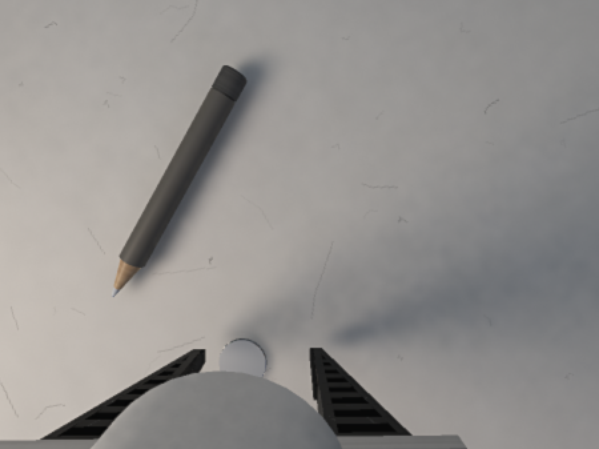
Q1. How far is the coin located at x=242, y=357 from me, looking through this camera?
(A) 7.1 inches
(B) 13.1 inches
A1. A

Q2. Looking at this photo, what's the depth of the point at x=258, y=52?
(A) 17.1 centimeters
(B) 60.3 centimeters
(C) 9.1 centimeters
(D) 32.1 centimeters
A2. A

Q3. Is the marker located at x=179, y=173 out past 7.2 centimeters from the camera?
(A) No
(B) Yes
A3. B

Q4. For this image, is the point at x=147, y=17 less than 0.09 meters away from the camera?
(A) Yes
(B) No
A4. B

